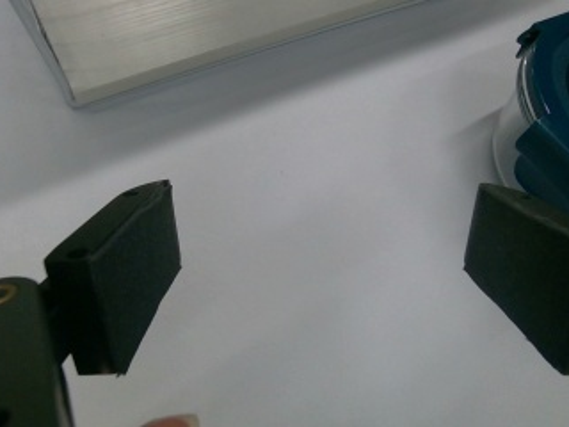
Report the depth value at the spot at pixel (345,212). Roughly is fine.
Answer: 22 centimetres
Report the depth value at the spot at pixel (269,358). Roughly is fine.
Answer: 18 centimetres
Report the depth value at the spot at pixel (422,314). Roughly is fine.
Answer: 19 centimetres
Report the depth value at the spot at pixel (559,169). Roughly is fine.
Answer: 17 centimetres
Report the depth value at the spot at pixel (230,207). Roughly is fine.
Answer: 21 centimetres
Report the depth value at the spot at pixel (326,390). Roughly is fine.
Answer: 17 centimetres
